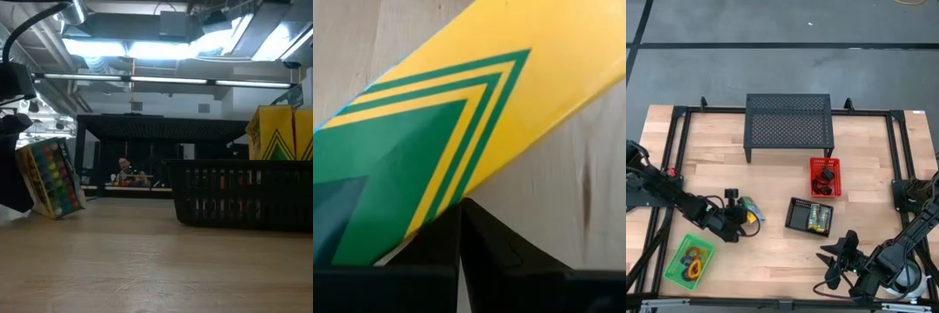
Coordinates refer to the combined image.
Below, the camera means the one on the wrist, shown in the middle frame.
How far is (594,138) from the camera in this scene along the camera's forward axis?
121mm

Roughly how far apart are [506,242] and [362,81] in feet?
0.401

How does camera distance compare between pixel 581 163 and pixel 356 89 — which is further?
pixel 356 89

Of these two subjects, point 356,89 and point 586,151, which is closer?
point 586,151

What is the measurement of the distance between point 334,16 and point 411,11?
5.4 centimetres

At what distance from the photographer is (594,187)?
4.55 inches

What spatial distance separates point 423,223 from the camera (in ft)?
0.256

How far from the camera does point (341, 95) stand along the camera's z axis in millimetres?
152

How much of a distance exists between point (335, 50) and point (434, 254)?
15.1cm

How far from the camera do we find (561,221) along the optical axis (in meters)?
0.114

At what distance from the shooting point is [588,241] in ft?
0.362

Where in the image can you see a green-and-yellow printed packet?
(435,129)

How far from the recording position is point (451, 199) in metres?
0.079

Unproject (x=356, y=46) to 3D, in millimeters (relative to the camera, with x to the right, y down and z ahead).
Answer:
(-66, -65, 161)

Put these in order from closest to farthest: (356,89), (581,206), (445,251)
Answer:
(445,251), (581,206), (356,89)

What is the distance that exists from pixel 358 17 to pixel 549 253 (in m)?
0.165

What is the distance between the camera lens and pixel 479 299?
0.252 ft

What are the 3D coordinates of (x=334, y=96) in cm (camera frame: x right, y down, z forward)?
(-7.6, -3.4, 15.3)
